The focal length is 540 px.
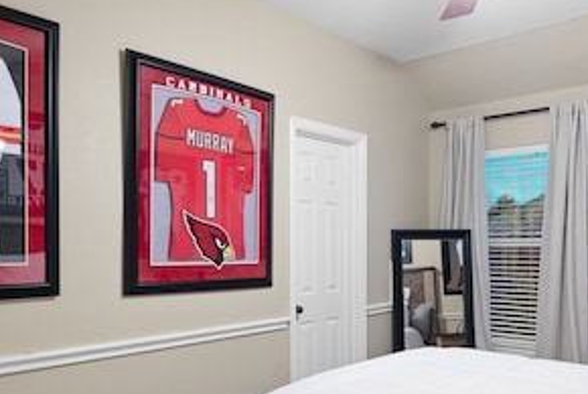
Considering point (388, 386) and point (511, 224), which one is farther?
point (511, 224)

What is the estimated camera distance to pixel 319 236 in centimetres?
358

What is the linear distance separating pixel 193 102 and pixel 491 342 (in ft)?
9.02

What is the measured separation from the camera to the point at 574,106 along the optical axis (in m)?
3.63

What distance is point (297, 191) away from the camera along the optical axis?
3.43 metres

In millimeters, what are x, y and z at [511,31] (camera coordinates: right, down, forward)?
(1424, -1053, 3504)

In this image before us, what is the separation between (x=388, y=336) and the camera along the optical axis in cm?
393

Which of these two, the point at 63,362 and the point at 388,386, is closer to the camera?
the point at 388,386

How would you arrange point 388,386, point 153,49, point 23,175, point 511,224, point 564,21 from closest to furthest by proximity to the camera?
1. point 388,386
2. point 23,175
3. point 153,49
4. point 564,21
5. point 511,224

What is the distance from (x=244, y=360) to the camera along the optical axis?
9.79ft

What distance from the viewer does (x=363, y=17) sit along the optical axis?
3.40m

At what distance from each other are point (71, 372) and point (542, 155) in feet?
10.9

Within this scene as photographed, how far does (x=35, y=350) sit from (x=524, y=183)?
3.32 m

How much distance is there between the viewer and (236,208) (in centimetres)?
301

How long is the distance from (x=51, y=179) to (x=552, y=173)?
3.08 metres

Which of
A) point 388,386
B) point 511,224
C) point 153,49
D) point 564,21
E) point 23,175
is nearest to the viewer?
point 388,386

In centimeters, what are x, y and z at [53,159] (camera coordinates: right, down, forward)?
(-95, -13, 236)

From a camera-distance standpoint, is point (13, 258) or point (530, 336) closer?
point (13, 258)

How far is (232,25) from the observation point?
3088mm

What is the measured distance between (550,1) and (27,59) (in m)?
2.65

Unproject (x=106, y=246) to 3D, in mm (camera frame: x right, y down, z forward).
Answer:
(-811, 235, 2501)

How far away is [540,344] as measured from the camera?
3556 millimetres

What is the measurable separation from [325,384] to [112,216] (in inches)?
49.0
